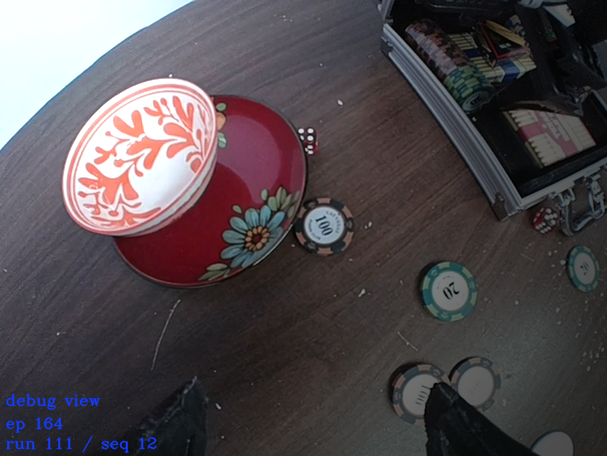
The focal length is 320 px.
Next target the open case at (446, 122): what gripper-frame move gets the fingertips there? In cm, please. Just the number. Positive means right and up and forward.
[10.8, 7.6, 19.2]
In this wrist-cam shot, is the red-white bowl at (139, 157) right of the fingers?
no
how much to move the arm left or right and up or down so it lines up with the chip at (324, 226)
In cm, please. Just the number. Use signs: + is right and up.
[0.6, 0.5]
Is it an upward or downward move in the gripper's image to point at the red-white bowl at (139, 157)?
up
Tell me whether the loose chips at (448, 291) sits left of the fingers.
no
